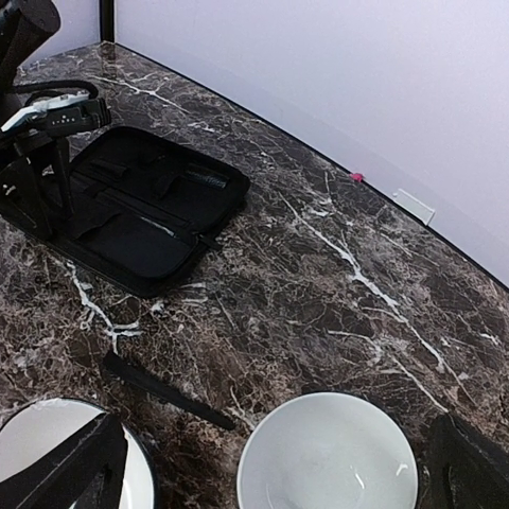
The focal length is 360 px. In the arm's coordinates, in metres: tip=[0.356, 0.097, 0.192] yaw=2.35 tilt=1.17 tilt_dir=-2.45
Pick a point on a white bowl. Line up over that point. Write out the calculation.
White bowl: pixel (326, 451)
Spot straight below the gripper: (236, 479)
Error right in the picture ≈ 0.067 m
Error up in the picture ≈ 0.025 m
Picture right, in the arm's axes = (cos(yaw), sin(yaw)) = (cos(2.35), sin(2.35)) = (-0.703, 0.711)
Picture up, in the arm's axes = (-sin(yaw), cos(yaw)) = (-0.711, -0.703)
Move = error right × picture right + error up × picture up = 0.067 × (-0.703, 0.711) + 0.025 × (-0.711, -0.703) = (-0.065, 0.030) m
Target = tip + move = (0.356, 0.097) + (-0.065, 0.030) = (0.291, 0.127) m
Length of the move = √((-0.065)² + 0.030²) = 0.072 m
Lined up before moving (within 0.02 m)? 0.072 ≥ 0.02, so no
